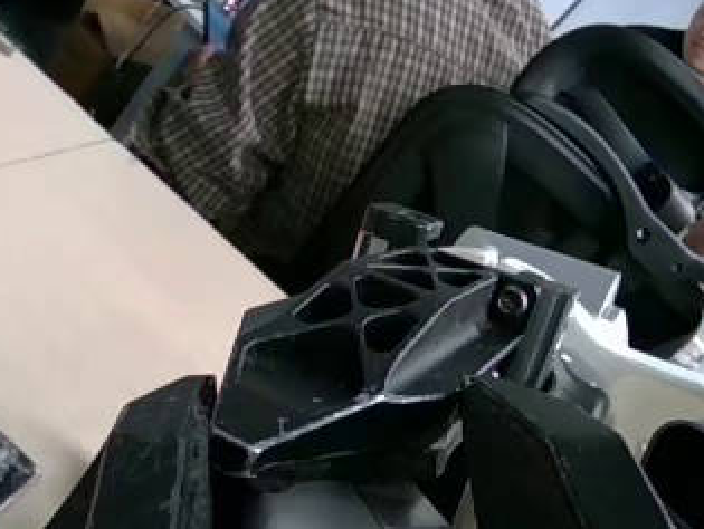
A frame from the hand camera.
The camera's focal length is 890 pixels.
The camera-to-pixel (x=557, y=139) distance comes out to 87.9 centimetres.
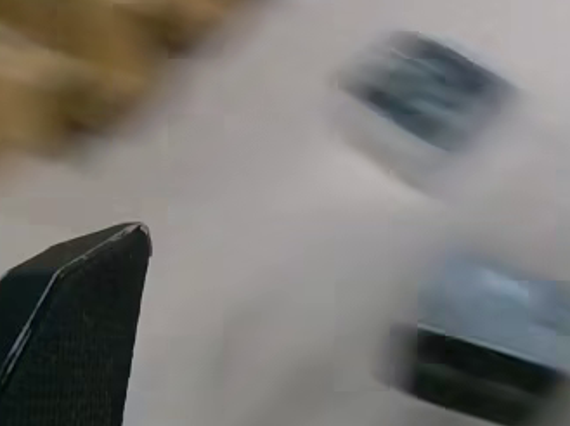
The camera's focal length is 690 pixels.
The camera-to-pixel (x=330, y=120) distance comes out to 22.7 centimetres.
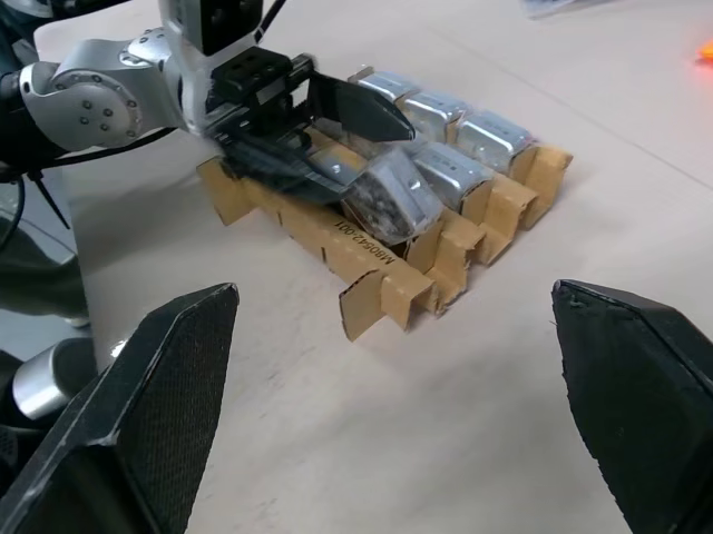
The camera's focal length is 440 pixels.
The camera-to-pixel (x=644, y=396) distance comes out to 6.8 centimetres.
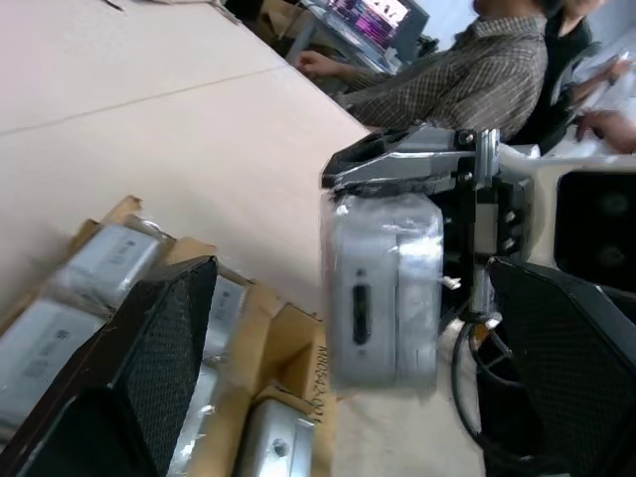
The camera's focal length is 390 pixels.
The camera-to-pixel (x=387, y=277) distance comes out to 9.1 centimetres.
